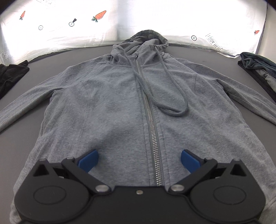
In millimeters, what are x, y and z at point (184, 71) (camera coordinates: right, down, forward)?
(106, -118, 286)

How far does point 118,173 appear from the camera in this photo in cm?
13.3

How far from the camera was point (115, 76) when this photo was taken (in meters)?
0.278

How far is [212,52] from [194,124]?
1.832 ft

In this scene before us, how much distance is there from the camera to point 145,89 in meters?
0.230

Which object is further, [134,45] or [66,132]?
[134,45]

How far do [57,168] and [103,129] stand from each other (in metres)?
0.102

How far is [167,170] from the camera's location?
0.136 metres

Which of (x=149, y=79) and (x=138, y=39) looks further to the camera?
(x=138, y=39)

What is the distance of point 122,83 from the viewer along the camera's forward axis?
0.254 m

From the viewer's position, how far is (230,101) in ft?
0.705

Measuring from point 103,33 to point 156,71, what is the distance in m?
0.389

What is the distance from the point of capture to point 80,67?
12.24 inches

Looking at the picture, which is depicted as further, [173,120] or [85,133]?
[173,120]

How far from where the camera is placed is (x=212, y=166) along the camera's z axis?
0.240ft

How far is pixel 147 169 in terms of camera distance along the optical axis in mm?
136

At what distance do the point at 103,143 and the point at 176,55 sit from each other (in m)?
0.410

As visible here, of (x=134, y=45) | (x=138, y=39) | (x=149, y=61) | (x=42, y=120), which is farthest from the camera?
(x=138, y=39)

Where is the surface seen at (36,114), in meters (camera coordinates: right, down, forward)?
(-0.212, -0.010, 0.198)

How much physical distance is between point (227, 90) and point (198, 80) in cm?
7.7

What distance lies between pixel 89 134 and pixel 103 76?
16.6cm

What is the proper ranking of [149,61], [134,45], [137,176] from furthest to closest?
[134,45], [149,61], [137,176]

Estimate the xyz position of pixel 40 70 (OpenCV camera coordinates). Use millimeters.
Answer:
(-398, -196, 366)
